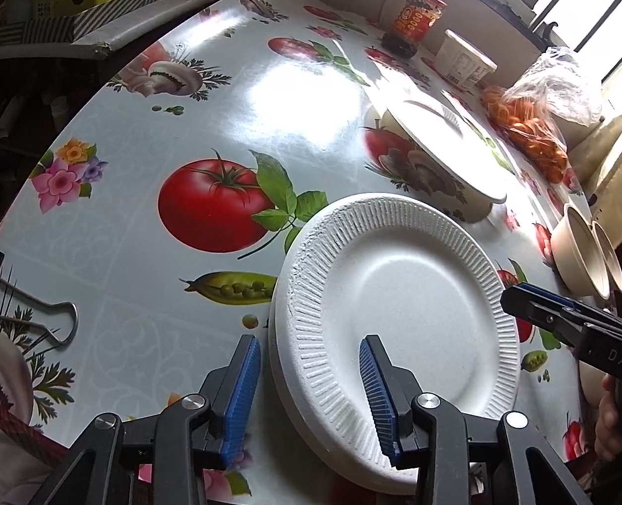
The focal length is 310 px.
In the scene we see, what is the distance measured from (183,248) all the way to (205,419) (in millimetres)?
99

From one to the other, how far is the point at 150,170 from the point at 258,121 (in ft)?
0.302

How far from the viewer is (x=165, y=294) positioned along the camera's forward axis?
0.135m

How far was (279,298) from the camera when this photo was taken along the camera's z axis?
0.422 feet

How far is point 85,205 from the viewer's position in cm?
13.9

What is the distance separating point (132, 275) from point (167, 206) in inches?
1.78

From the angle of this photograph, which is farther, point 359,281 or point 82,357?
point 359,281

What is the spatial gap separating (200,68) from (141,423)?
279 millimetres

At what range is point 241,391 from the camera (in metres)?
0.087

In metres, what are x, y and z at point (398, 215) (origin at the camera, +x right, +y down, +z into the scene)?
(0.054, -0.023, 0.181)

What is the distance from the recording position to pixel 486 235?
251mm

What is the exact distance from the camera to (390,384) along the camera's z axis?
8.7 centimetres

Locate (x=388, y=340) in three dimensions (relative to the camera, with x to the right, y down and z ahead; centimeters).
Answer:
(4.1, 4.6, 15.2)

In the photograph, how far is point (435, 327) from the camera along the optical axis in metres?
0.167

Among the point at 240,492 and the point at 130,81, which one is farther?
the point at 130,81

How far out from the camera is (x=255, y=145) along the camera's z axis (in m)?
0.202

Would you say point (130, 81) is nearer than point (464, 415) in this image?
No
